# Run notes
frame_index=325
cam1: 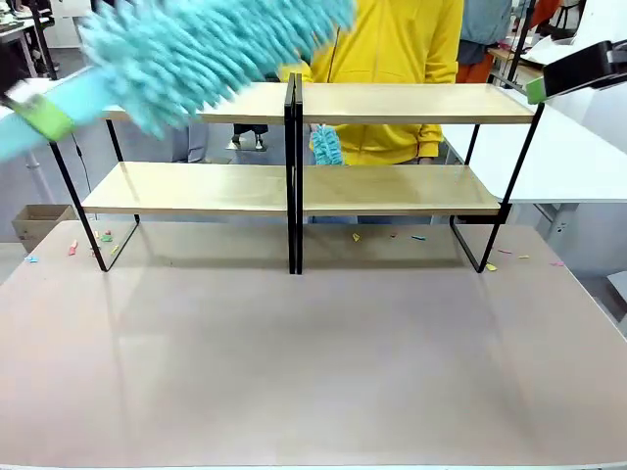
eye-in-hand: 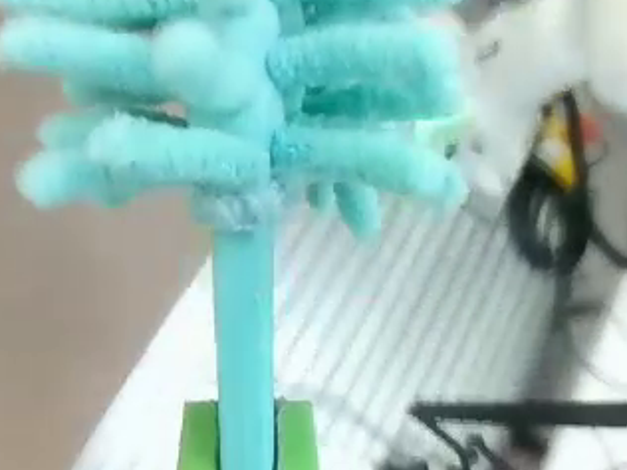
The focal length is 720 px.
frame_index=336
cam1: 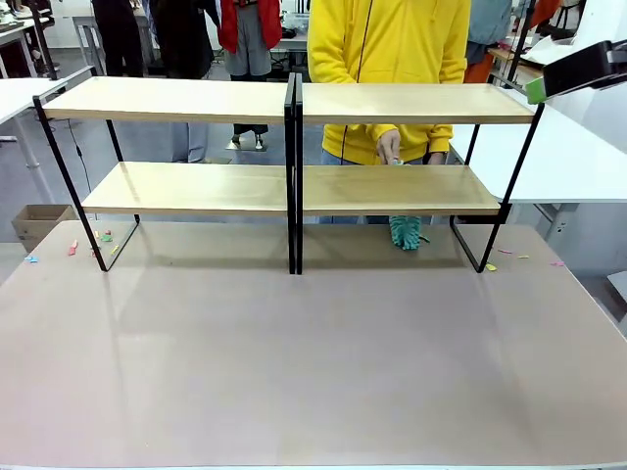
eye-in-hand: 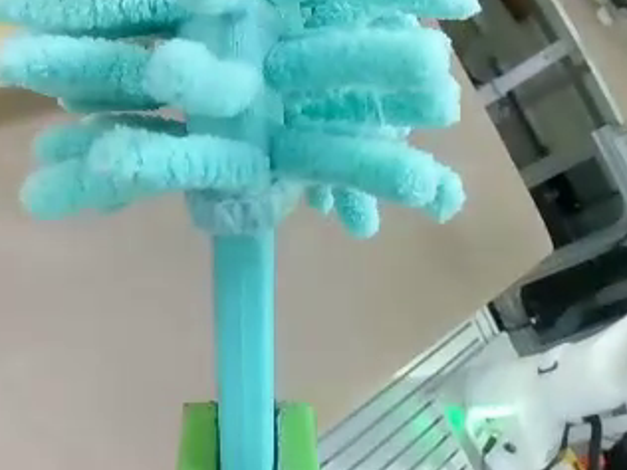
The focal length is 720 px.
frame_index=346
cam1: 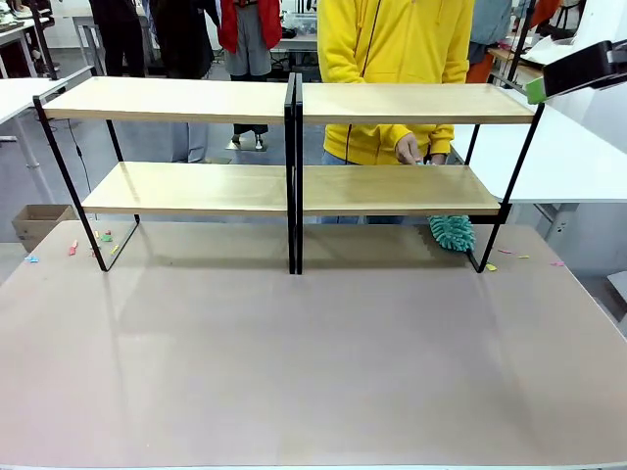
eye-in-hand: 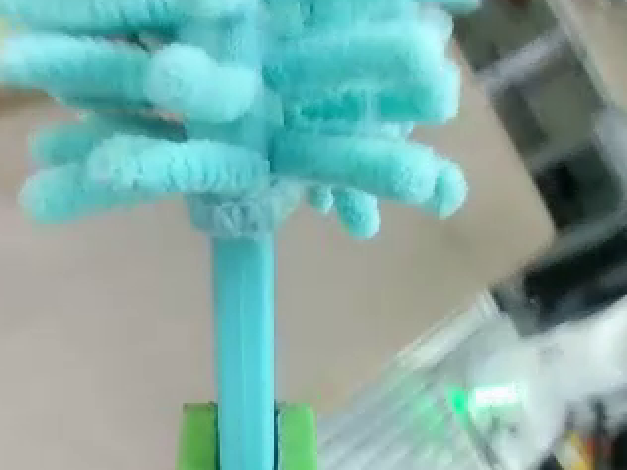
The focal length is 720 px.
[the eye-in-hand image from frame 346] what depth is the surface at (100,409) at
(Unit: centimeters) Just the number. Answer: 60.4
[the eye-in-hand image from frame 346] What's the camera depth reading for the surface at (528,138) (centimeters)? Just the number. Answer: 300.3
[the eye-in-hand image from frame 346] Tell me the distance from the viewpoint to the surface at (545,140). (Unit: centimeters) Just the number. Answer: 312.1
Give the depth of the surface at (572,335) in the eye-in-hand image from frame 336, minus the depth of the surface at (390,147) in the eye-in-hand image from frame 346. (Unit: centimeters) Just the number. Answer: 232.8
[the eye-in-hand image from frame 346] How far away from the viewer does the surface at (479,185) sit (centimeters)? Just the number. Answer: 107.8
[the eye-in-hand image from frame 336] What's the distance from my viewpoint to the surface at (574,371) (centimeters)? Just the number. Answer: 98.6
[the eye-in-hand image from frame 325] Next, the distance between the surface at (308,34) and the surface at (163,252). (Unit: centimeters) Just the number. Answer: 52.0
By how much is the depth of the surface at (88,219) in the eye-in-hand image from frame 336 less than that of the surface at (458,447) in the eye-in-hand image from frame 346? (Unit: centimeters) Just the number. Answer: 39.2
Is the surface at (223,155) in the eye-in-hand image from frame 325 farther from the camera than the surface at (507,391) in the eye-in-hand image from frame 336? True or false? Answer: False.
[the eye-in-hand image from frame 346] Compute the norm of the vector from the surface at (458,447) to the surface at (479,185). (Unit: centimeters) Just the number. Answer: 40.1
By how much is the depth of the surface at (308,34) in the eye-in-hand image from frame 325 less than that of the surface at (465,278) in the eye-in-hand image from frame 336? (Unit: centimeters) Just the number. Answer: 89.3
